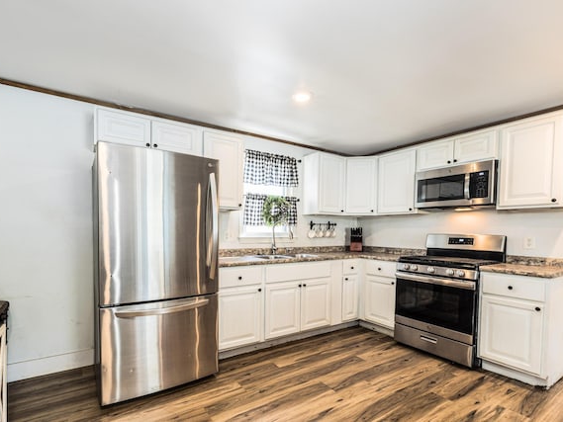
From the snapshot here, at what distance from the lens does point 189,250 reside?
7.64 ft

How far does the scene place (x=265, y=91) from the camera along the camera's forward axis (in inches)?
97.7

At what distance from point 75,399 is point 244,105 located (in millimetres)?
2624

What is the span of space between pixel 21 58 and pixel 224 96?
54.5 inches

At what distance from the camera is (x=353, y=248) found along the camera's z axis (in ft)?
14.7

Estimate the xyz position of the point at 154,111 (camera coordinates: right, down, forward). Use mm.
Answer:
(-1220, -961, 2926)

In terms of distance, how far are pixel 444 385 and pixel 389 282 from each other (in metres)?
1.20

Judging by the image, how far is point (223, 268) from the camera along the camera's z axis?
2.78m

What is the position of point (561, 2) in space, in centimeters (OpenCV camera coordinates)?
(132, -98, 151)

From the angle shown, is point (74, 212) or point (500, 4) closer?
point (500, 4)

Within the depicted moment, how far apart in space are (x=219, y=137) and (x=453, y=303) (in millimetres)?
2728

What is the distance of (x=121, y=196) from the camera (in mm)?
2069

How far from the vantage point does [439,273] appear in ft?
9.89

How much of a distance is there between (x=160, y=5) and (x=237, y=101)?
1.19m

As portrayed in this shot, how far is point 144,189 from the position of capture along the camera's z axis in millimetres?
2146

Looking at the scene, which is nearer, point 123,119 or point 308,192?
point 123,119

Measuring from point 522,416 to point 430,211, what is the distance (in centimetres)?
214

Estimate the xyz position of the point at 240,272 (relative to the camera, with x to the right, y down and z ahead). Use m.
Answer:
(-0.38, 0.57, 2.89)

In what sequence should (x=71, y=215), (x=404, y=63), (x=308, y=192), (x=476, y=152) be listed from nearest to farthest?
(x=404, y=63), (x=71, y=215), (x=476, y=152), (x=308, y=192)

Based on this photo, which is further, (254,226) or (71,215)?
(254,226)

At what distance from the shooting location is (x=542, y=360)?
2.44 meters

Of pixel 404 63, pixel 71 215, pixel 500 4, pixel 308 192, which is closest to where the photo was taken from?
pixel 500 4

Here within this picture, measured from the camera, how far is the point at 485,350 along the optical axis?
2.74 meters
